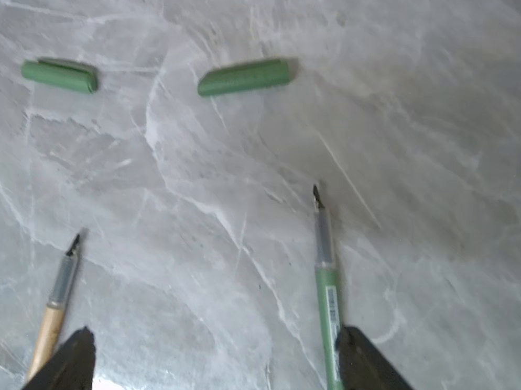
Does the end effector need a leftward or rightward shift to align with the tan pen?
left
Report the distance the tan pen lies ahead of the fingertips along the gripper's heading. Measure in cm.
10.8 centimetres
